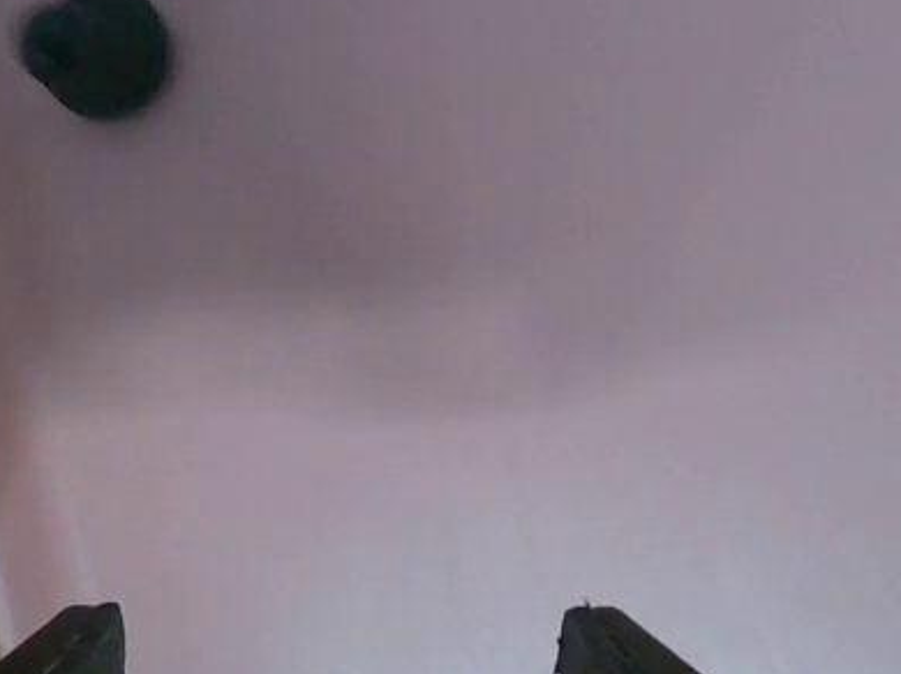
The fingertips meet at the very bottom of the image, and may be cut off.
Q: I'm aiming for the black pawn @ (98, 49): left or right from here? Reply in plain English.
A: Aligning the TCP with the black pawn @ (98, 49) requires a shift to the left.
Q: How should I move — left/right, up/down — so the gripper aims at the pink tray @ (590, 227)? Give it in cm. A rough figure will do. Reply in plain English.
A: Lining up the fingers on the pink tray @ (590, 227) means moving them 3 centimetres to the right and 4 centimetres up.
Q: Compute the distance along the gripper's forward axis from the finger tips to the black pawn @ (98, 49). Give it in cm. A rough figure will do. Reply in plain English.
A: In the gripper's forward direction, the gap from the tips to the black pawn @ (98, 49) measures 2 centimetres.
Q: In the wrist camera's image, what's the vertical gap between the black pawn @ (98, 49) and the gripper's pointing direction? Give it in cm. A rough figure will do. Reply in plain English.
A: The up/down move of the end effector in its own frame that lines it up with the black pawn @ (98, 49) is 6 centimetres up.
